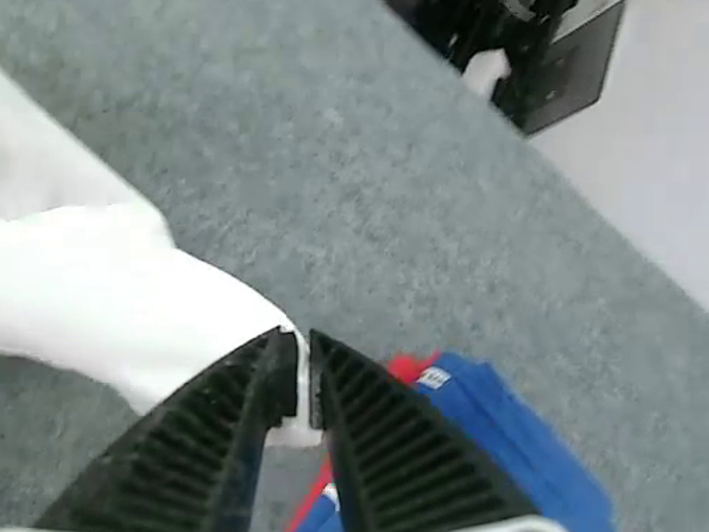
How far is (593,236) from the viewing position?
1.856ft

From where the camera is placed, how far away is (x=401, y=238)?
0.455 metres

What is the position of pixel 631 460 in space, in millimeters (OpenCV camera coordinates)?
(229, 161, 531)

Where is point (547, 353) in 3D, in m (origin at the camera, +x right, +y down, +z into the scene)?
(0.154, 0.070, 0.507)

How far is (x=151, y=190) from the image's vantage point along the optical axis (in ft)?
1.208

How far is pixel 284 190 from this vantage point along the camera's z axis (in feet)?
1.358

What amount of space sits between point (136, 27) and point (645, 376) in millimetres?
491

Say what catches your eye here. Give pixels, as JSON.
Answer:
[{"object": "white shirt", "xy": [76, 286]}]

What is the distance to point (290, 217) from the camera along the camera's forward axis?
412 millimetres

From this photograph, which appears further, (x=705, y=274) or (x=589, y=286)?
(x=705, y=274)

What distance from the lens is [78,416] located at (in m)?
0.325

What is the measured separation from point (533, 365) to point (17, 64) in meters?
0.405

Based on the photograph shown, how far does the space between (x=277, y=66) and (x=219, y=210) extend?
0.379ft

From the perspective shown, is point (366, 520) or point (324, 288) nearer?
point (366, 520)

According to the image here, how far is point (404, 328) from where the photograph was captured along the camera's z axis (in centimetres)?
43.9

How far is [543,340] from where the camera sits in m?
0.507

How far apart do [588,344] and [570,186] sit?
13.9 centimetres

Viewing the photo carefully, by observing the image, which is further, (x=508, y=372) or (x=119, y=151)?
(x=508, y=372)
